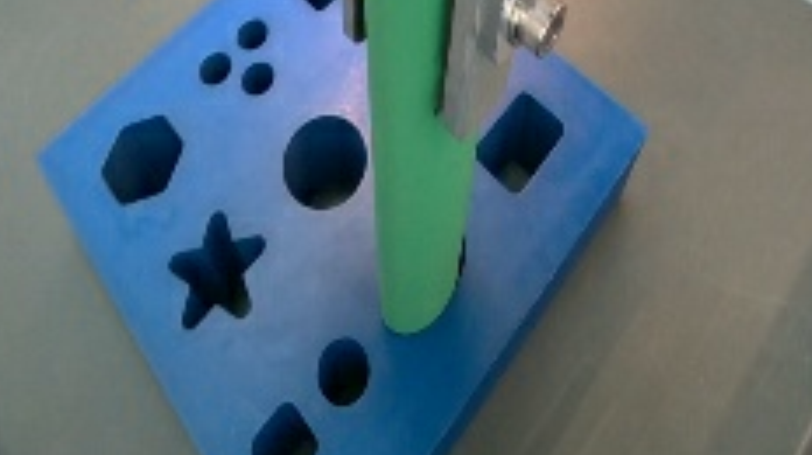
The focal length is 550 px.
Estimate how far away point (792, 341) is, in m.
0.28
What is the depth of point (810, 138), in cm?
32.6
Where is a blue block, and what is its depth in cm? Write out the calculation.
Pixel: (236, 250)
Edge pixels: (94, 108), (491, 377)
Apparent span = sqrt((491 - 94)**2 + (377 - 108)**2) = 480 px
Real span ~ 23.6 cm
Distance = focal length * real span / apparent span = 550 * 23.6 / 480 = 27.0 cm
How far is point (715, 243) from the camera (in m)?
0.30
